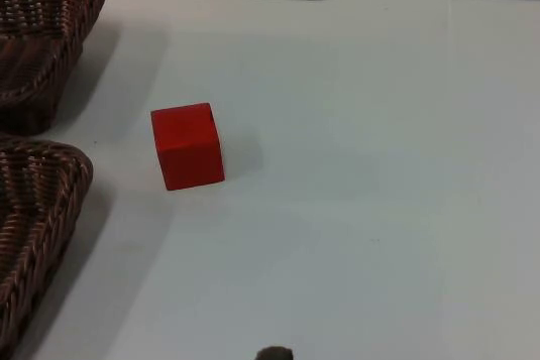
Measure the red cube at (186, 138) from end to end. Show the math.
Real size ≈ 6.7 cm
Edge pixels: (181, 106), (194, 185)
Size in the image = √((194 - 181)² + (185 - 106)²) = 80 px
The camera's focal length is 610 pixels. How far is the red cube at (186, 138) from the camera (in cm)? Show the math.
Depth = focal length · real size / size in the image = 610 · 6.7 / 80 = 51.1 cm
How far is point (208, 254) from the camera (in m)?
0.47
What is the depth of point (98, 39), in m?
0.66
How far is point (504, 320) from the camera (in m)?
0.44
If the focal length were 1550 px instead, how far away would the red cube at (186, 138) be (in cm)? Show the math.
Depth = focal length · real size / size in the image = 1550 · 6.7 / 80 = 129.8 cm
